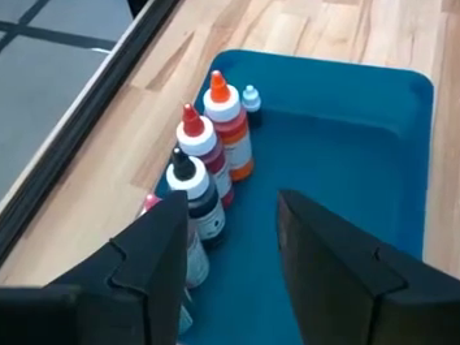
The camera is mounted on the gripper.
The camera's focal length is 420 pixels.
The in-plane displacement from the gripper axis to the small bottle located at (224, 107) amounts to 1.0 cm to the right and 3.2 cm down.
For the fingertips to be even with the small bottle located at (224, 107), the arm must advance 20.7 cm.
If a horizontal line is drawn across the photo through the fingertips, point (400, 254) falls below it.
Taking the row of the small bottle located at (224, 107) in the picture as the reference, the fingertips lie below it.
